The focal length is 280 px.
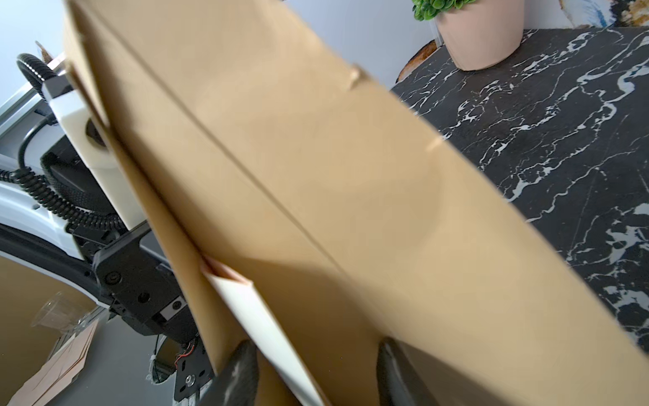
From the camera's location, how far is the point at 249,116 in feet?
0.20

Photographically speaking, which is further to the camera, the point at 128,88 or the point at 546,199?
the point at 546,199

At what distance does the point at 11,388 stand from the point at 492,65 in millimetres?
1425

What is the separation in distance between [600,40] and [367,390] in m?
0.55

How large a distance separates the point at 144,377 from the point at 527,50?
822 millimetres

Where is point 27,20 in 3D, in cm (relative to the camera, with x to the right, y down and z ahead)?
(-52.3, -30.0, 46.9)

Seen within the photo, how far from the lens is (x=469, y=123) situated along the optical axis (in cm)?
43.8

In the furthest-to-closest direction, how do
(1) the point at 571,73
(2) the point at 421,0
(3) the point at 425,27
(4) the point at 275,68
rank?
(3) the point at 425,27
(2) the point at 421,0
(1) the point at 571,73
(4) the point at 275,68

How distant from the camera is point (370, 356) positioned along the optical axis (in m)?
0.09

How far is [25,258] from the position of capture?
30.6 cm

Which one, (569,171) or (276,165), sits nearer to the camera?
(276,165)

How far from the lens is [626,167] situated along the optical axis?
28.2 centimetres

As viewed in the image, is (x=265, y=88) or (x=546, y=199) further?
(x=546, y=199)

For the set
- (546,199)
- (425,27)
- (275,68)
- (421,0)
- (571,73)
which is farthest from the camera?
(425,27)

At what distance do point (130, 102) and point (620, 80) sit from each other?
1.648 feet

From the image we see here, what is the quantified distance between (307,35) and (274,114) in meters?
0.02

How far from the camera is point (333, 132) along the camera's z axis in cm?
6.0

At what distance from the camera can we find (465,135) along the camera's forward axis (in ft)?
1.40

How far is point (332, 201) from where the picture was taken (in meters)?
0.07

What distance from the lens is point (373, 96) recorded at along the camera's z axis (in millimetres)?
57

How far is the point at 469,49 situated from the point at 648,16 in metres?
0.21

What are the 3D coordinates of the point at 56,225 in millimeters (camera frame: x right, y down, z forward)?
(-234, 18, 240)

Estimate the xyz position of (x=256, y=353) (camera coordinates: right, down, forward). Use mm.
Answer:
(-22, 46, 93)
